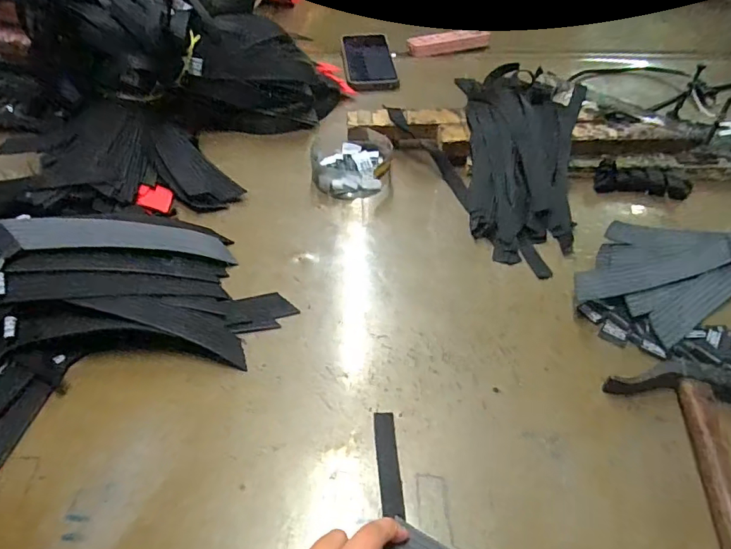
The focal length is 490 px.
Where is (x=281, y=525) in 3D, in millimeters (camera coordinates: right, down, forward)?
(-60, 181, 350)

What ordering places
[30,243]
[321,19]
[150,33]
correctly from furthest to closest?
[321,19] > [150,33] > [30,243]

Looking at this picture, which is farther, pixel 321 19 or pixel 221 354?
pixel 321 19

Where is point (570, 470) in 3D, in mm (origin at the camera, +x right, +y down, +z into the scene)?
(157, 151, 374)

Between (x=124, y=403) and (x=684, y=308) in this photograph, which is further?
(x=684, y=308)

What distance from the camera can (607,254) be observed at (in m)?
0.507

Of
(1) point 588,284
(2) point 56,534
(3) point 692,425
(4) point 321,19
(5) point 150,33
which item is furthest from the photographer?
(4) point 321,19

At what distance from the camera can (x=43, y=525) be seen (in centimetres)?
34.8

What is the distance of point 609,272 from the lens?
49.4 centimetres

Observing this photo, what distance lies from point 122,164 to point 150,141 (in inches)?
1.80

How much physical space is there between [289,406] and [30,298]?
246 millimetres

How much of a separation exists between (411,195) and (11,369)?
43.6 cm

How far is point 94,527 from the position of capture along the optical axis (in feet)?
1.154

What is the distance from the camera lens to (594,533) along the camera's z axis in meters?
0.347

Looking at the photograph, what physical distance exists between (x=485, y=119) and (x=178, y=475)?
0.505 meters

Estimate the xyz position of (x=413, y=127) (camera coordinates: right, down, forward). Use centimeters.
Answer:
(6.2, -18.8, 62.2)

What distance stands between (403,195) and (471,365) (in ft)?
0.799

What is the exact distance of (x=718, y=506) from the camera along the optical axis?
0.344 meters

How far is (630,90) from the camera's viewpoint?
77.1 centimetres

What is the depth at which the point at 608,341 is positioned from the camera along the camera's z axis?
0.452 m

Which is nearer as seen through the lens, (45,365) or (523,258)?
(45,365)

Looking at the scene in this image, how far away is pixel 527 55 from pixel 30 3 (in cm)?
88.8

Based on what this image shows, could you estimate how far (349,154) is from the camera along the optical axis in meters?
0.622
